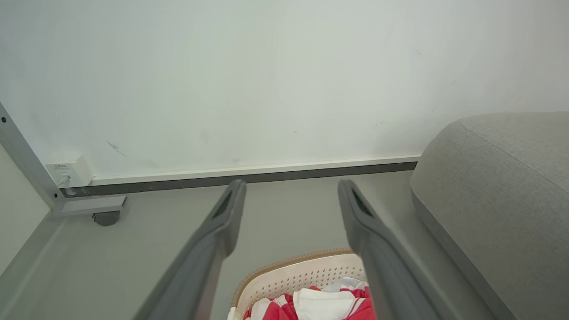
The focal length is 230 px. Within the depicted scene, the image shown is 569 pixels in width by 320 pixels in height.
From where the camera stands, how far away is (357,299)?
15.58 inches

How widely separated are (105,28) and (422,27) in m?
0.81

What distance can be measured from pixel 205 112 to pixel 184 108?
0.06 meters

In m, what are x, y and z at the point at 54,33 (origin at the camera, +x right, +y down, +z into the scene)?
(-0.537, -0.297, 0.515)

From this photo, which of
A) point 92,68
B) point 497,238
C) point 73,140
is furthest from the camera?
point 73,140

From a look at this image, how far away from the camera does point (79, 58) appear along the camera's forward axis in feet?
1.81

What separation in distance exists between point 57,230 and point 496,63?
56.94 inches

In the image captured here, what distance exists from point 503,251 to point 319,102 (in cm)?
55.1

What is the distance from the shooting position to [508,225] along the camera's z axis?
39.4 centimetres

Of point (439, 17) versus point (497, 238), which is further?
point (439, 17)

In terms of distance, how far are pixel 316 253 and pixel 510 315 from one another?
387 millimetres

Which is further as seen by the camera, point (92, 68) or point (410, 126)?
point (410, 126)

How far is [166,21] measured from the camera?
1.773 feet

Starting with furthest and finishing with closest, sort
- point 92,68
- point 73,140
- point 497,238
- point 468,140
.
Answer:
point 73,140 > point 92,68 > point 468,140 > point 497,238

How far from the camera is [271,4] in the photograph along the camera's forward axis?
0.55m

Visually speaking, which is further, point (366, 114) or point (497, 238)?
point (366, 114)

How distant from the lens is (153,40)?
0.56m

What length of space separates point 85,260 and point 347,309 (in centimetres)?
65.3

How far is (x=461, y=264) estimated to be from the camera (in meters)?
0.51

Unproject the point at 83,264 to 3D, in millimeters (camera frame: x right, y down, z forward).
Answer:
(-516, 268, 558)

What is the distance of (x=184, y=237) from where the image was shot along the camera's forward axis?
0.64 m

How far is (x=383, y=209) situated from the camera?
2.423ft

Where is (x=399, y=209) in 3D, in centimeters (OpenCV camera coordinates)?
(37.7, 16.4, 74.0)
